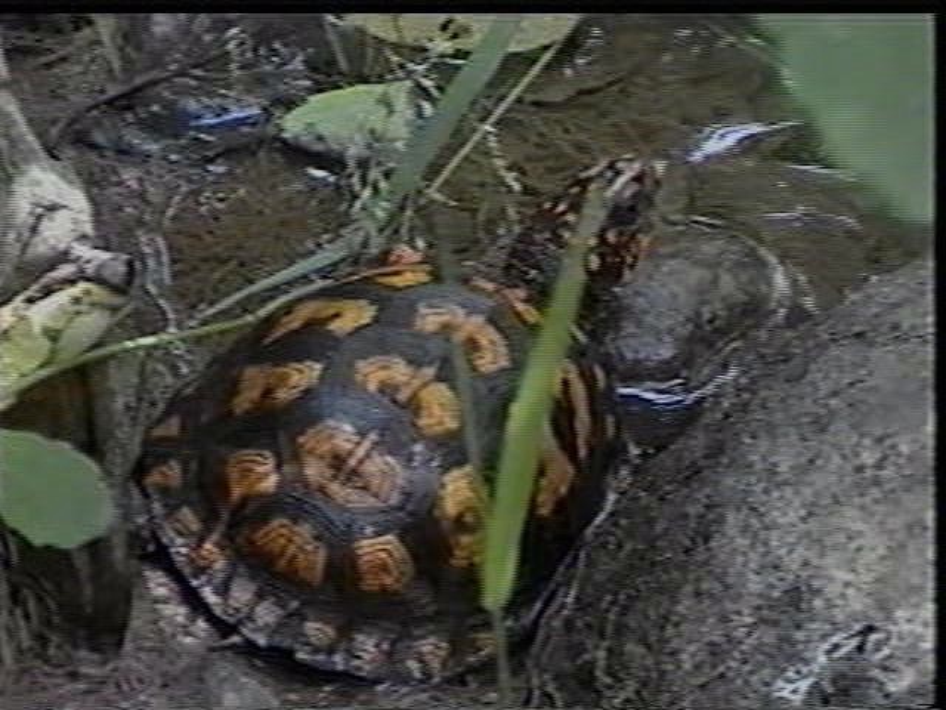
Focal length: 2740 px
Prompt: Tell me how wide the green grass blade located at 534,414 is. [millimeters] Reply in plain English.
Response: The green grass blade located at 534,414 has a width of 10 millimeters.

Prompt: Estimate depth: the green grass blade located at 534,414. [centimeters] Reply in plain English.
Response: The range from the camera to the green grass blade located at 534,414 is 66.2 centimeters.

